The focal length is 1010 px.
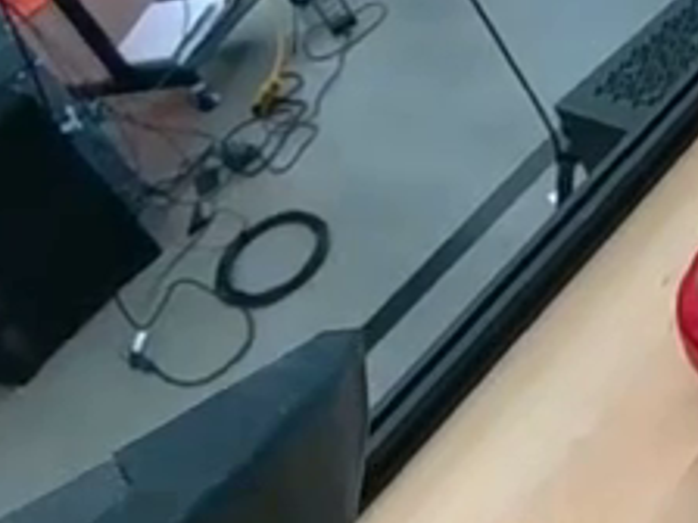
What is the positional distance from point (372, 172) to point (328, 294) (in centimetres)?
38.6

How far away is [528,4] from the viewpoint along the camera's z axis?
2.55 meters

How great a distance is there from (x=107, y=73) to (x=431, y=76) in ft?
3.62

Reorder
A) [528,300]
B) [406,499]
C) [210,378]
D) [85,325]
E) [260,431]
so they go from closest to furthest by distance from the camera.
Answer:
1. [260,431]
2. [406,499]
3. [528,300]
4. [210,378]
5. [85,325]

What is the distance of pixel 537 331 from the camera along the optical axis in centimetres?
45.6

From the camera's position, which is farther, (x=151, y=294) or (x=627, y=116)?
(x=151, y=294)

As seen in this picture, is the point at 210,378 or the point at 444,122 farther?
the point at 444,122

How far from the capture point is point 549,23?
2.42 metres

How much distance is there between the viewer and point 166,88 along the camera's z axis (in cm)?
304.0

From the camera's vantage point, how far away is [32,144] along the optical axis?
2.32m

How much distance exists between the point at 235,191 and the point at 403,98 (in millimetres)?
470

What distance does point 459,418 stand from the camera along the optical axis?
0.44 m

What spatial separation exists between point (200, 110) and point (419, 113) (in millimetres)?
825

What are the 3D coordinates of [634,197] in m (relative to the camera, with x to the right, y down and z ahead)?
(0.140, -0.031, 0.481)

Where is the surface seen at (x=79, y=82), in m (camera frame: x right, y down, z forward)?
(-0.784, -0.539, 3.181)

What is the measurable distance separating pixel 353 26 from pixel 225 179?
65.0cm

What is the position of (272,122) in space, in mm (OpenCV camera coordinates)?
(-190, -369, 2742)

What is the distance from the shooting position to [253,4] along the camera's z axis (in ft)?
10.58

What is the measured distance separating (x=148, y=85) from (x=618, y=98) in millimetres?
2178

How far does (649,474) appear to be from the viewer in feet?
1.21

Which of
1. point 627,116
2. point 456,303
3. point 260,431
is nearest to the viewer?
point 260,431

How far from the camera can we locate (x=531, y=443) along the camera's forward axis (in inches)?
16.17

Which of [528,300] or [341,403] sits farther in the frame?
[528,300]
